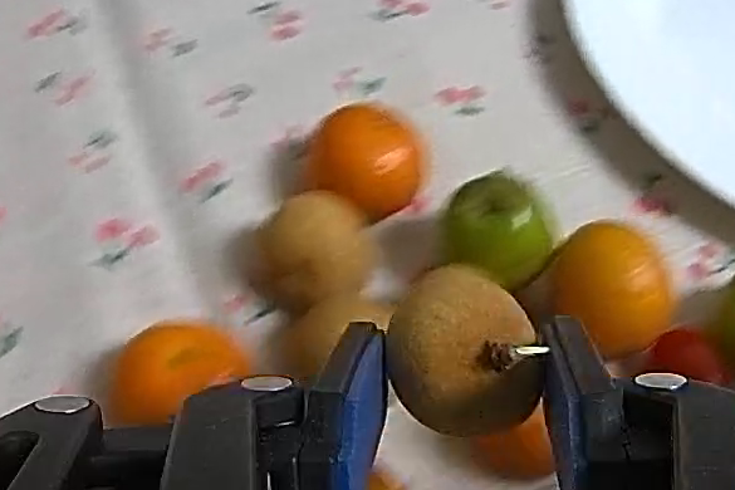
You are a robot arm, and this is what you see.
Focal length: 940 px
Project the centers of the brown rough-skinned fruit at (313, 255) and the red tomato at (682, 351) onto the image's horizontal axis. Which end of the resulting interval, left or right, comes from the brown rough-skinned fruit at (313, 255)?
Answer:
left
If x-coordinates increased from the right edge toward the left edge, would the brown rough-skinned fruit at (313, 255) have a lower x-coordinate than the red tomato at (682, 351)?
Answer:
no
